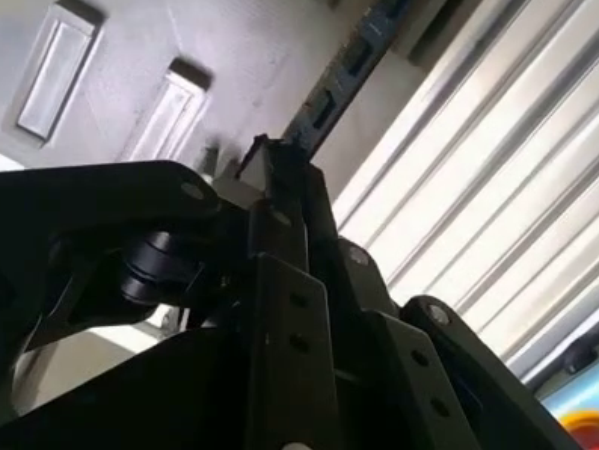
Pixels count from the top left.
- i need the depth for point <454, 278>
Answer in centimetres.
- 29.4 cm.
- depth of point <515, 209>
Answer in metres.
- 0.277 m.
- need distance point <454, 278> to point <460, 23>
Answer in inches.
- 5.1 in.
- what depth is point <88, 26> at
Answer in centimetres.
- 21.6 cm.
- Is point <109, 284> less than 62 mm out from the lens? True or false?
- False.
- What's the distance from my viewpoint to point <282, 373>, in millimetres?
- 76 mm.
